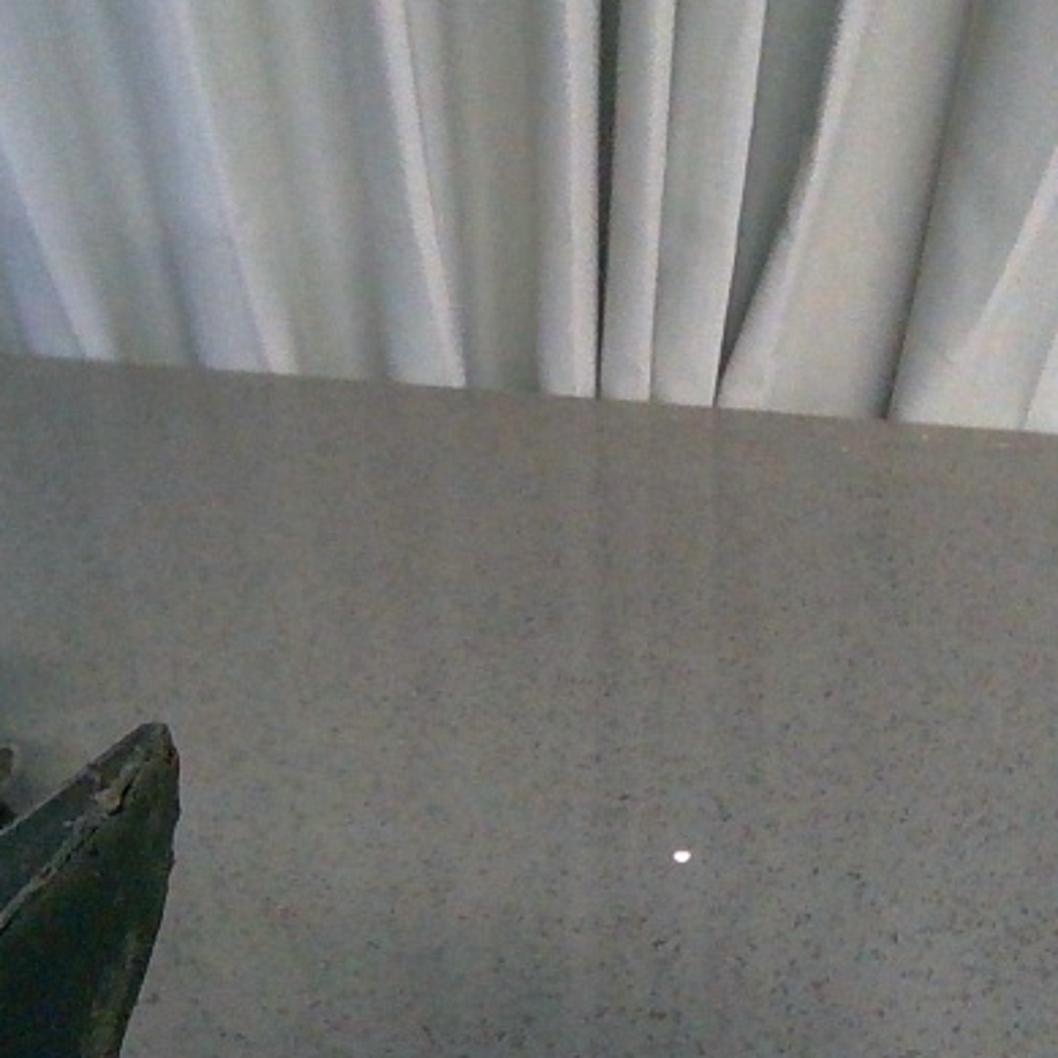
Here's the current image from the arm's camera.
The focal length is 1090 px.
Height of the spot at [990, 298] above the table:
3.6 inches.
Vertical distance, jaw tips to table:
8.9 inches.
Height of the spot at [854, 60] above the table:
8.2 inches.
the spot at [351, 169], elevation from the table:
5.3 inches.
